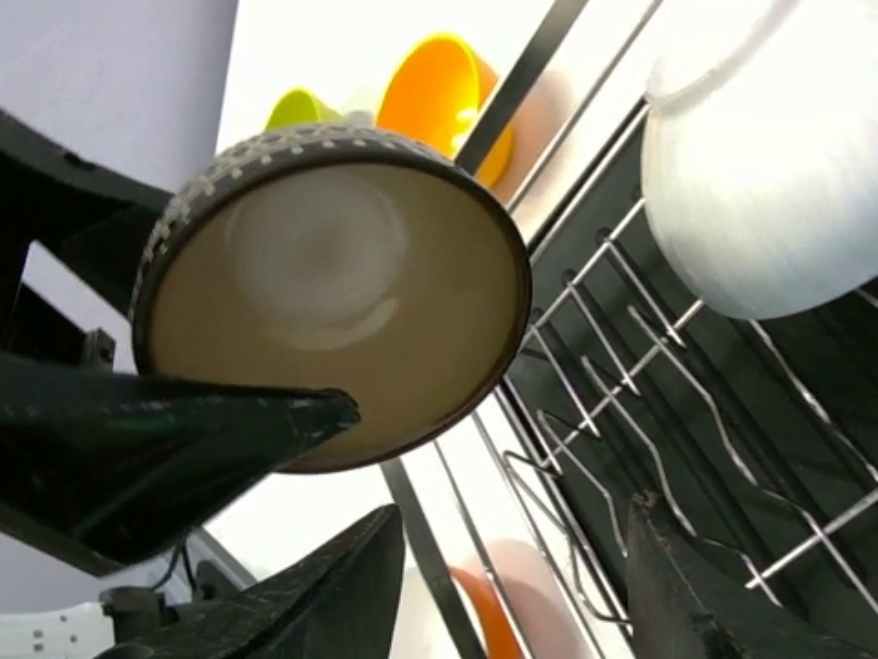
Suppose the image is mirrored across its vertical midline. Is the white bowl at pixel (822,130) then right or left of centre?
Left
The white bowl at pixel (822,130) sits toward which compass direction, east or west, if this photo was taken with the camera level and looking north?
East
